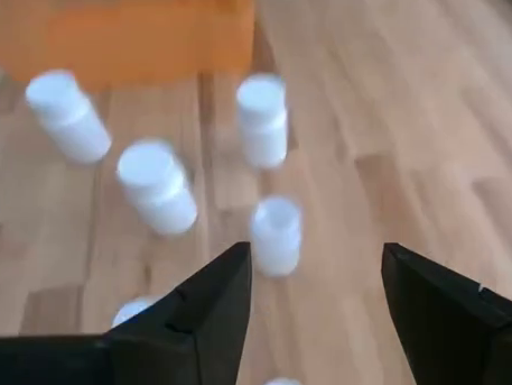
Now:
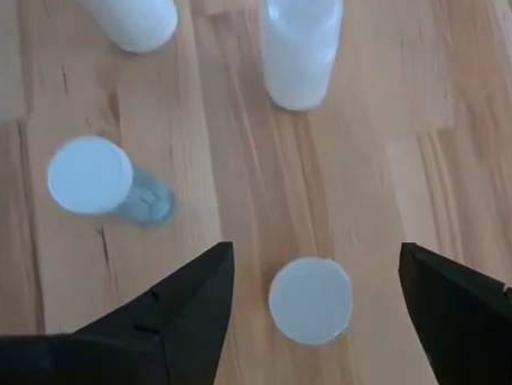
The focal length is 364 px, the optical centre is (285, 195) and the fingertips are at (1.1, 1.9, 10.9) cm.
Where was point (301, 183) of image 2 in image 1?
[279, 330]
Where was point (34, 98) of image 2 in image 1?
[91, 269]
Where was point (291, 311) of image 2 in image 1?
out of view
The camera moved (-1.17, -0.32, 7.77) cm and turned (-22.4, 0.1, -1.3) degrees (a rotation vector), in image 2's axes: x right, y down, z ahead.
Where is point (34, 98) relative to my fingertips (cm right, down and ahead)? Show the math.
In image 1: (91, 269)
Lens distortion: small
Corrected for the turn = (91, 269) rotated by (22.4, -0.1, 1.3) degrees = (90, 120)
Disparity in x = 90 - 34 = 56 px
Pixels from centre = 90 - 285 = -195 px
Depth = (focal length * move right - pixels from centre * move ahead) / disparity = (364 * (-1.17) - (-195) * 7.77) / 56 = (-425.88 - (-1515.15)) / 56 = 1089.27 / 56 = 19.5 cm
Right of the camera: about -13.7 cm
Down from the camera: about -5.3 cm
From the fingertips = (right, down, depth) - fingertips = (-13.7, -5.3, 19.5) - (1.1, 1.9, 10.9) = (-14.8, -7.2, 8.6) cm
Between the fingers? no
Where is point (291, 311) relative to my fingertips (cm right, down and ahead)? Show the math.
In image 1: out of view, so can't triangulate
Estimated depth: about 11.1 cm
Right of the camera = (x - centre x) * depth / focal length = (291 - 285) * 11.1 / 364 = 0.2 cm
Down from the camera = (y - centre y) * depth / focal length = (311 - 195) * 11.1 / 364 = 3.5 cm
From the fingertips = (right, down, depth) - fingertips = (0.2, 3.5, 11.1) - (1.1, 1.9, 10.9) = (-0.9, 1.6, 0.2) cm
Between the fingers? maybe
